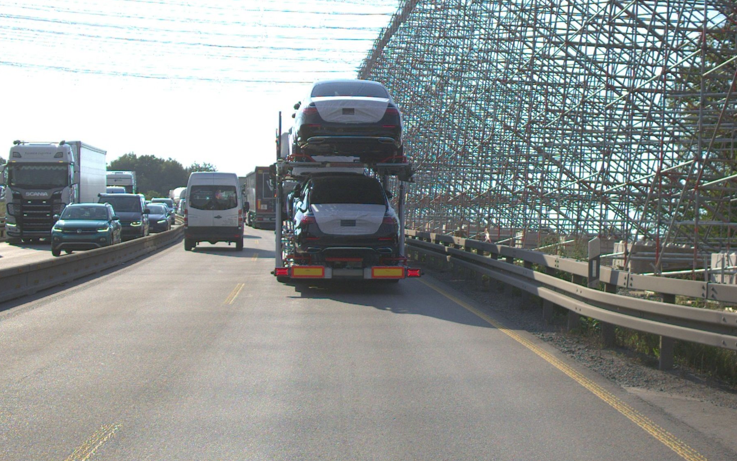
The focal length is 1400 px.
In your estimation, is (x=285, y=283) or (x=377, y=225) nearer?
(x=377, y=225)

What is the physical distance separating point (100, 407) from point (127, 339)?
199 inches

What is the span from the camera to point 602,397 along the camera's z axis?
11.5 metres

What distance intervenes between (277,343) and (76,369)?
10.7ft

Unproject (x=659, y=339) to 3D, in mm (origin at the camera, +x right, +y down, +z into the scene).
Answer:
(3086, 1149, 14886)

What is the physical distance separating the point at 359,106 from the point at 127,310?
5923mm

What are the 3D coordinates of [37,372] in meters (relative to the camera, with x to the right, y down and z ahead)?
(-2.98, 1.27, 12.61)

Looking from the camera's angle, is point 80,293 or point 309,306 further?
point 80,293

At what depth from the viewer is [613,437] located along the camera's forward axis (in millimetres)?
9440

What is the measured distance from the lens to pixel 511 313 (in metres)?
20.6

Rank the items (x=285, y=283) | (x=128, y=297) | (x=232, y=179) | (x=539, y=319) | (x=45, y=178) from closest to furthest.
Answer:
(x=539, y=319) → (x=128, y=297) → (x=285, y=283) → (x=232, y=179) → (x=45, y=178)

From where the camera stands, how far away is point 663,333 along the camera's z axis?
1311cm

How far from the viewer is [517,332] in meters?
17.5

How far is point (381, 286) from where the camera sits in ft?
88.8

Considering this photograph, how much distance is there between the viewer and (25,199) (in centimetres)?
5246

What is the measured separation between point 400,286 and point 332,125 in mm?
4841

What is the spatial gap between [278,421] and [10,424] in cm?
186

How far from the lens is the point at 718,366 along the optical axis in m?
13.4

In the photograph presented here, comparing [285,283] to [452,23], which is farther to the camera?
[452,23]

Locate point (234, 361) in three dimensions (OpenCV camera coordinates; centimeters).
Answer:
(-131, 127, 1375)

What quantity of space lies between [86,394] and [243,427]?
6.30 ft

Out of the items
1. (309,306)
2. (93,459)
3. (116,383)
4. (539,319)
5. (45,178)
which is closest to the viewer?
(93,459)

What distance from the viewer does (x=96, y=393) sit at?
11217 mm
